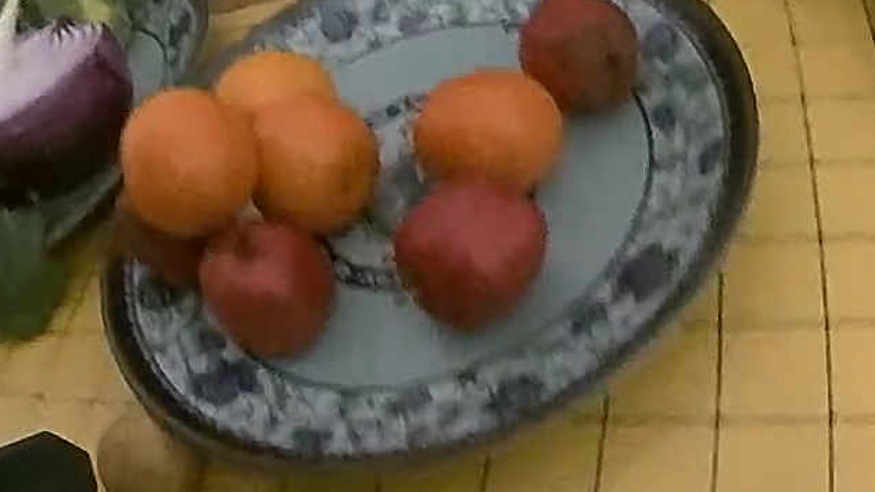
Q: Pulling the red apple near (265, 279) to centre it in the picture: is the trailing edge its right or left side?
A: left
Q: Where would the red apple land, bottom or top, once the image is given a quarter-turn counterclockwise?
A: bottom
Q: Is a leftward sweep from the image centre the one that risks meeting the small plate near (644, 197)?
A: no
